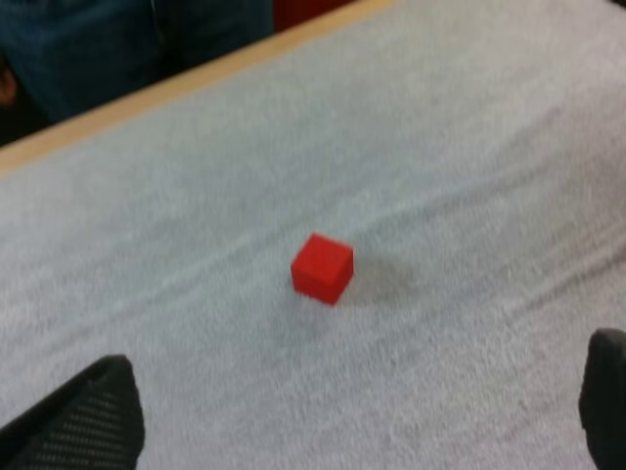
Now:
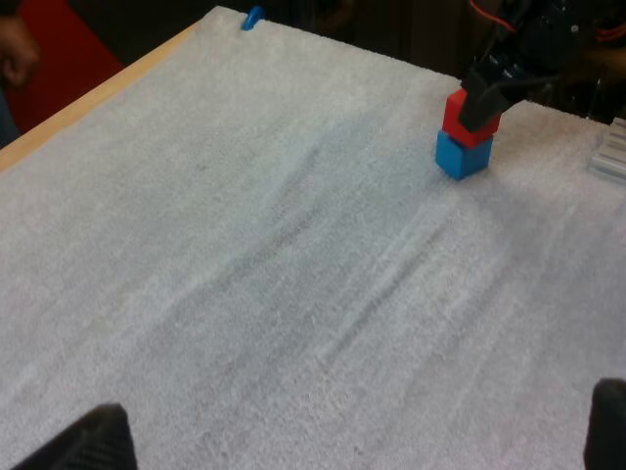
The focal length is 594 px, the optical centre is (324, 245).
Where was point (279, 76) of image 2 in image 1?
[537, 28]
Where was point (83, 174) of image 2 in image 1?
[326, 82]
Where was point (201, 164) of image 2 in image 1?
[436, 98]
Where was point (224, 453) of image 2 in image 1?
[393, 361]
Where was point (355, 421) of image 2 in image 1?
[526, 380]
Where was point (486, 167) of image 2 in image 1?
out of view
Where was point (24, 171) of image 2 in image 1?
[277, 67]
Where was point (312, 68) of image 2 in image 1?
[575, 26]
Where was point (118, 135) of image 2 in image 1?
[365, 53]
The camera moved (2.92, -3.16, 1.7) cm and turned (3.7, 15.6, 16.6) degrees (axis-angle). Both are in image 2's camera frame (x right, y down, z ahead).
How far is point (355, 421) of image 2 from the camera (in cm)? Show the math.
In image 1: (526, 380)
Lens distortion: small
Corrected for the turn = (526, 380) rotated by (-3.7, -15.6, -16.6) degrees = (394, 373)
Disparity in y = 373 − 421 = -48 px
Pixels from centre = 373 − 245 = 128 px
Depth = (focal length × move down − pixels from centre × move ahead) ÷ disparity = (594 × (-3.16) − 128 × 1.7) ÷ (-48) = (-1877.04 − 217.6) ÷ (-48) = -2094.64 ÷ (-48) = 43.6 cm
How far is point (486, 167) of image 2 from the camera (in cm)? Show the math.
In image 1: out of view, so can't triangulate
Estimated depth ≈ 58.5 cm
